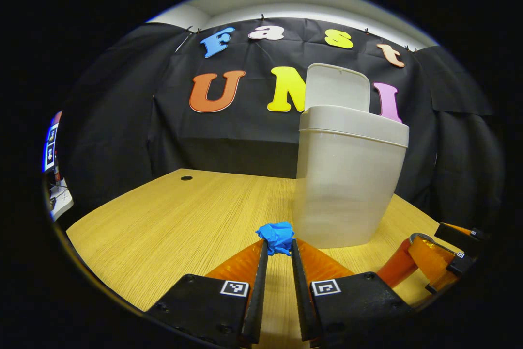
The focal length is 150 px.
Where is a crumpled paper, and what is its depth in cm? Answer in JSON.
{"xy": [276, 236], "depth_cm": 13.8}
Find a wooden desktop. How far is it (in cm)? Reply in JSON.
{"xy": [176, 228], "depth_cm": 25.9}
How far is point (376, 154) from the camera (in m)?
0.194
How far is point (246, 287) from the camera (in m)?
0.063
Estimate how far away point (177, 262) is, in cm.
17.7
